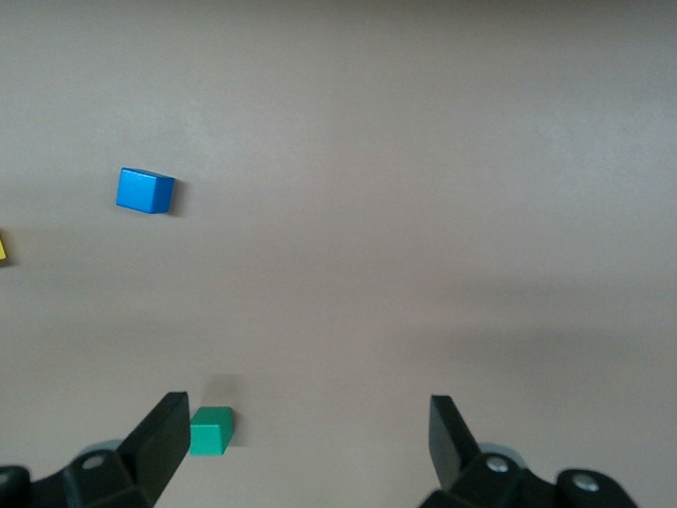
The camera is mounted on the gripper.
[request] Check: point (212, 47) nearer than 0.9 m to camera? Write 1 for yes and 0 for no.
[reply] 1
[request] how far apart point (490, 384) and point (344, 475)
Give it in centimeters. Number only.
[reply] 26.5
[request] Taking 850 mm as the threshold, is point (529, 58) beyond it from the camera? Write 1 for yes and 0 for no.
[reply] 0
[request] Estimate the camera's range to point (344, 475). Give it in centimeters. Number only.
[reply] 63.3
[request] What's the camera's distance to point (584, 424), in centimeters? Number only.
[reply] 60.2
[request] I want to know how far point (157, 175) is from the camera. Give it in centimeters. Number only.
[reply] 53.6
